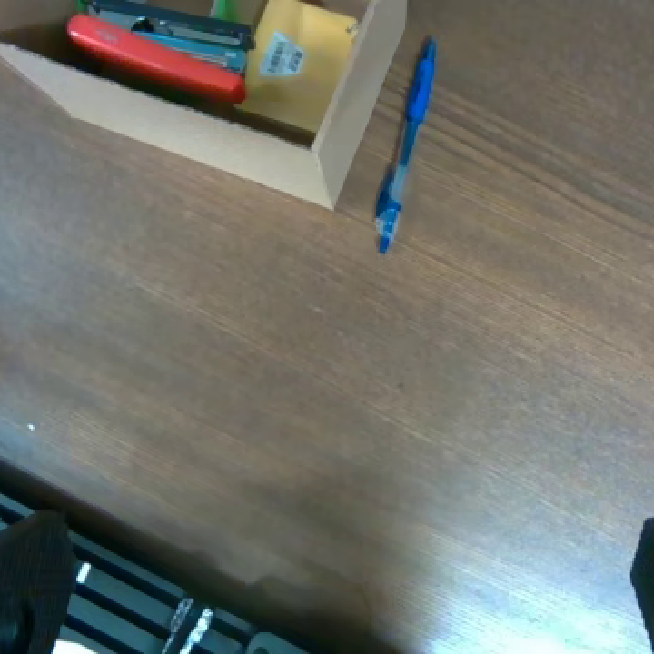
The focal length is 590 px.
Is the blue pen near (424, 75) close enough for the gripper's fingertips, given they can travel 900 millimeters at most?
Yes

Seen from the wrist camera, is moving the box near (295, 162) toward the blue pen near (424, 75) a move to the right or to the left?
Right

To move away from the box near (295, 162), should the gripper go up or down in the image?
Down

Hey, if I nudge the gripper 100 millimeters forward, are the fingertips going to end up past the box near (295, 162)?
No

